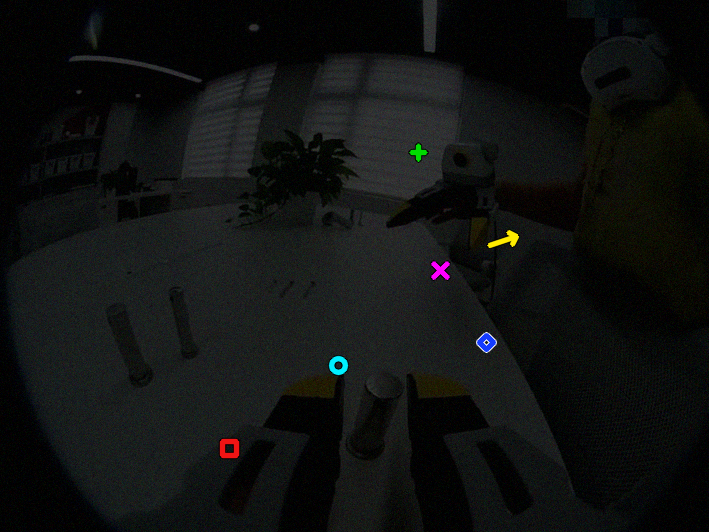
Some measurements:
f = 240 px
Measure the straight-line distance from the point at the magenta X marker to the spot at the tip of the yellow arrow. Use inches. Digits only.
82.9

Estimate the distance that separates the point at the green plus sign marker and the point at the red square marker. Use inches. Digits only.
100.0

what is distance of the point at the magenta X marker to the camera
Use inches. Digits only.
22.3

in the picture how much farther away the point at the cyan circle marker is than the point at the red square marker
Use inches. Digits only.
6.1

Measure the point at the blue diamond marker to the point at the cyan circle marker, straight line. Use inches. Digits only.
7.8

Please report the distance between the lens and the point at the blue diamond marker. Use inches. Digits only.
10.4

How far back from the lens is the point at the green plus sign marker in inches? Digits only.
85.5

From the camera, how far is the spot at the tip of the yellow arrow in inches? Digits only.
80.3

